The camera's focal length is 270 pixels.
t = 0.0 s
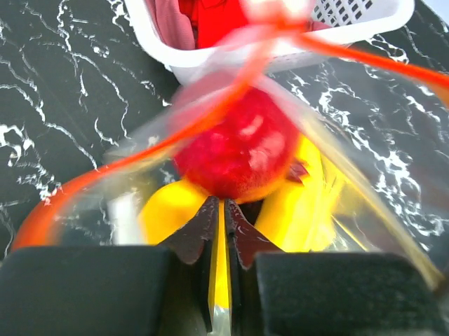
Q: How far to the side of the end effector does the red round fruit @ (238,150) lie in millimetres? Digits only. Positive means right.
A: 9
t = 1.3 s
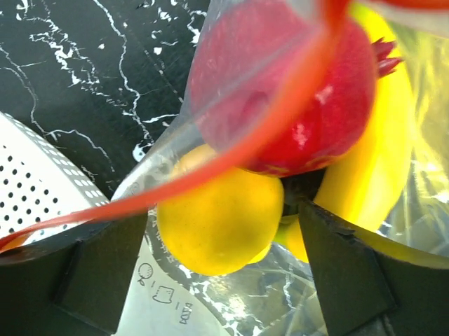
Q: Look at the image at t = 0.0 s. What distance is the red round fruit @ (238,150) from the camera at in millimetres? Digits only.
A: 151
